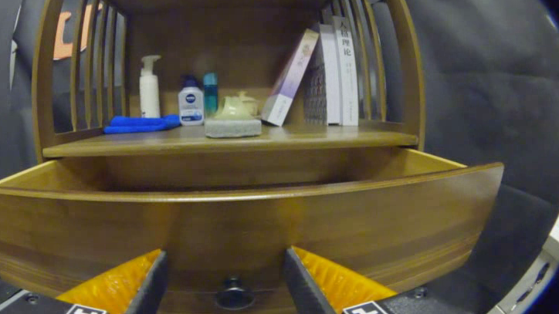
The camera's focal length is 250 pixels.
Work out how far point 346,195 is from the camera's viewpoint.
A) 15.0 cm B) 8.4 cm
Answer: A)
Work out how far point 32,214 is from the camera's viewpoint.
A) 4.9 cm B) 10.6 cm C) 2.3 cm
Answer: B)
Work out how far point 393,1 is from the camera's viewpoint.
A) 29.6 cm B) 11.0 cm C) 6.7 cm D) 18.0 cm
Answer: A)
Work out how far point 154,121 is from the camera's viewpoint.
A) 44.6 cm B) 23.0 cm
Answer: A)
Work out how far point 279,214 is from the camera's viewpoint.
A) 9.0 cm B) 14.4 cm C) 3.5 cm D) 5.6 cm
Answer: B)
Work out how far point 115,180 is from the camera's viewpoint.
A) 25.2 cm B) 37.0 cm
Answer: B)
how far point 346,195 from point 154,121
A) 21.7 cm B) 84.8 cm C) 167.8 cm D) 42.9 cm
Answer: D)
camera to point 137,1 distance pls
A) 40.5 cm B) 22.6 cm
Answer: A)
